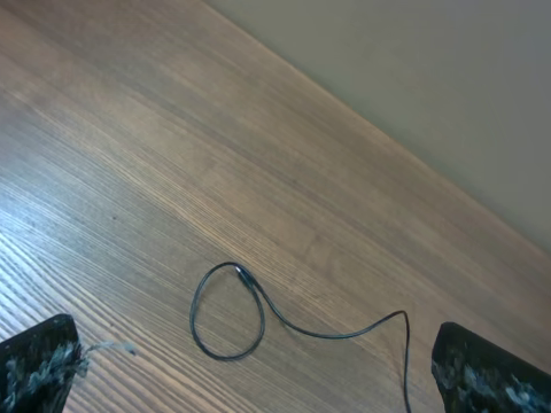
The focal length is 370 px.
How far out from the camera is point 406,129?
26.55 inches

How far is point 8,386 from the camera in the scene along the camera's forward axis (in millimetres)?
68

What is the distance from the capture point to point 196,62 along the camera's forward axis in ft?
1.863

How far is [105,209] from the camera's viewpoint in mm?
394

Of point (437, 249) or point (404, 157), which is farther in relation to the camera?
point (404, 157)

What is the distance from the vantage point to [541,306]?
0.626m

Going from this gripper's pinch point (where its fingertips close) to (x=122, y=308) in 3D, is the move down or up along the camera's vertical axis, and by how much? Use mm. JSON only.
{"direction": "down", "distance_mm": 64}

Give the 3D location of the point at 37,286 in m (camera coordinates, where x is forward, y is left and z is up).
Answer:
(0.332, 0.219, -0.073)

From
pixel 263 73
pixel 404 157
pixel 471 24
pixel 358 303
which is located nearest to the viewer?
pixel 358 303

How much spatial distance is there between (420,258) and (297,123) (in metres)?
0.280

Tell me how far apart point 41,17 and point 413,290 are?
0.628 meters

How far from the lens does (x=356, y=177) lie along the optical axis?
591mm

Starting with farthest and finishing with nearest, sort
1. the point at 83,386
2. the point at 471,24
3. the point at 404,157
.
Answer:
the point at 404,157 > the point at 471,24 > the point at 83,386

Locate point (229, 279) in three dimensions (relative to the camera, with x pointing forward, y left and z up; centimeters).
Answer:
(41.5, 5.2, -8.2)

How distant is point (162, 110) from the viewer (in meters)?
0.493

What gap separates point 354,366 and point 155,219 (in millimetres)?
281

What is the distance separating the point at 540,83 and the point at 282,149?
379mm

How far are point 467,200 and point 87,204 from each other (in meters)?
0.626

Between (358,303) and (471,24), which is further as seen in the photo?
(471,24)

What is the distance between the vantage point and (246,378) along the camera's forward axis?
0.372m

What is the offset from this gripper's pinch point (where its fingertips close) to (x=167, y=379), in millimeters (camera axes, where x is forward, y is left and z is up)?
(246, 97, -127)

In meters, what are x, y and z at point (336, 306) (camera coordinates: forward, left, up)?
(0.458, -0.075, -0.123)

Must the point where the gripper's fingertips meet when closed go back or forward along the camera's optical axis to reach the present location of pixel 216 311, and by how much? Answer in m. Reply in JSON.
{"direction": "forward", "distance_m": 0.296}

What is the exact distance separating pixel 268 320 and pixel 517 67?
1.631ft

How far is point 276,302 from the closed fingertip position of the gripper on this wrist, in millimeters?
340

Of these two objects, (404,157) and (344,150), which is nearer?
(344,150)

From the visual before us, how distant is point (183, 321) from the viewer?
372 mm
